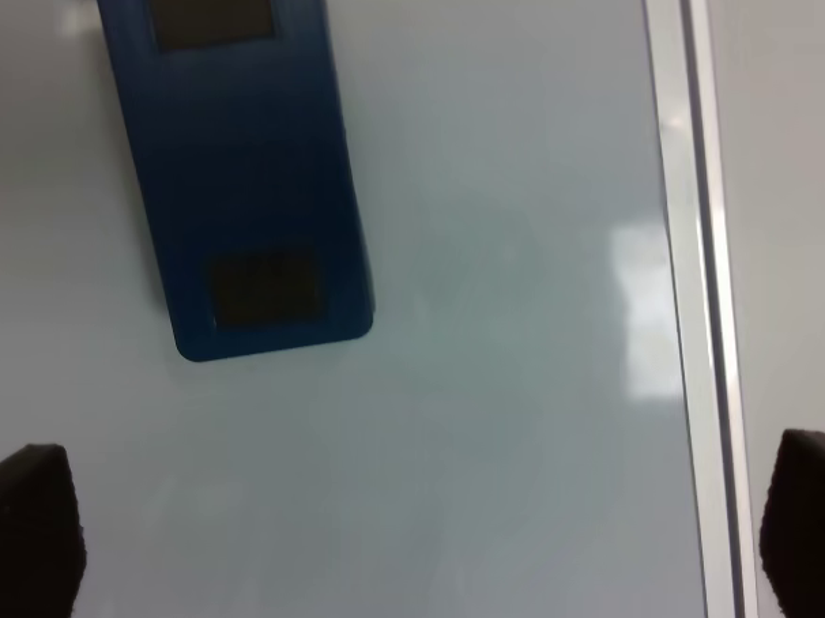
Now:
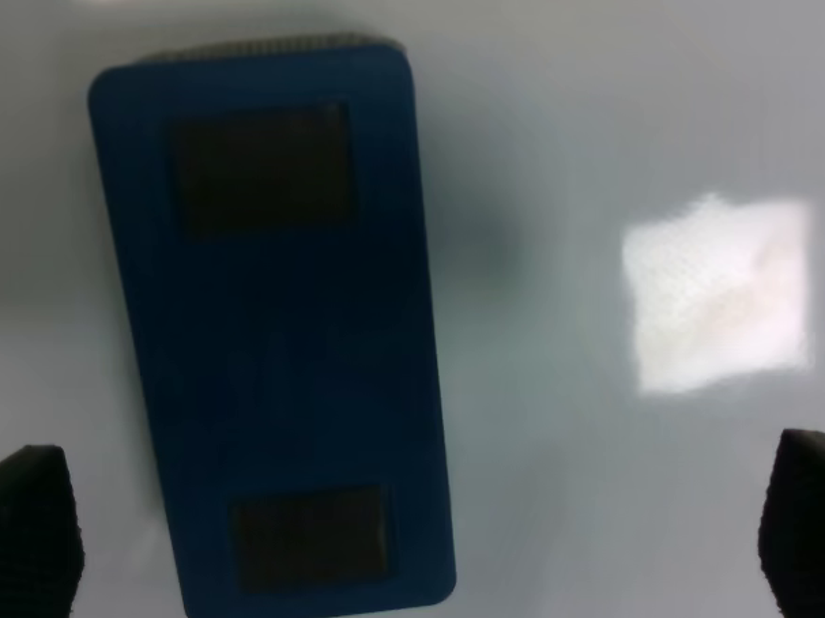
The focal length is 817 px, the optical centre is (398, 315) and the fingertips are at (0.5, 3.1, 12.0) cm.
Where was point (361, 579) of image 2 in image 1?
[306, 317]
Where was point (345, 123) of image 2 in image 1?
out of view
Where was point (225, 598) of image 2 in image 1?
[206, 334]
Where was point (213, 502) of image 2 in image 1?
[194, 261]
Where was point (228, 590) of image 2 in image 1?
[209, 329]
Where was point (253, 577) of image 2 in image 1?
[227, 319]
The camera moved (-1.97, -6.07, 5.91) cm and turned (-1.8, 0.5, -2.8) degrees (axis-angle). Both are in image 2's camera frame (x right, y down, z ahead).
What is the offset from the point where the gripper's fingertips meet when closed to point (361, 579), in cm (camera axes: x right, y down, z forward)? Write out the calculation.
In image 1: (306, 317)
Lens distortion: small
With the camera's turn undone = (306, 317) rotated by (1.8, -0.5, 2.8) degrees = (299, 287)
Parallax in y = 287 - 579 = -292 px
Pixels from centre = 287 - 315 = -28 px
Depth = (focal length * move down - pixels from centre * move ahead) / parallax = (817 * (-6.07) - (-28) * 5.91) / (-292) = (-4959.19 - (-165.48)) / (-292) = -4793.71 / (-292) = 16.4 cm
Right of the camera = (x - centre x) * depth / focal length = (361 - 398) * 16.4 / 817 = -0.7 cm
Down from the camera = (y - centre y) * depth / focal length = (579 - 315) * 16.4 / 817 = 5.3 cm
From the fingertips = (right, down, depth) - fingertips = (-0.7, 5.3, 16.4) - (0.5, 3.1, 12.0) = (-1.2, 2.2, 4.4) cm
Between the fingers? no
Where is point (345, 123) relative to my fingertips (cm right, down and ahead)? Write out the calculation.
In image 1: out of view, so can't triangulate
Depth by eye ≈ 14.3 cm
Right of the camera = (x - centre x) * depth / focal length = (345 - 398) * 14.3 / 817 = -0.9 cm
Down from the camera = (y - centre y) * depth / focal length = (123 - 315) * 14.3 / 817 = -3.4 cm
From the fingertips = (right, down, depth) - fingertips = (-0.9, -3.4, 14.3) - (0.5, 3.1, 12.0) = (-1.4, -6.5, 2.3) cm
Between the fingers? no
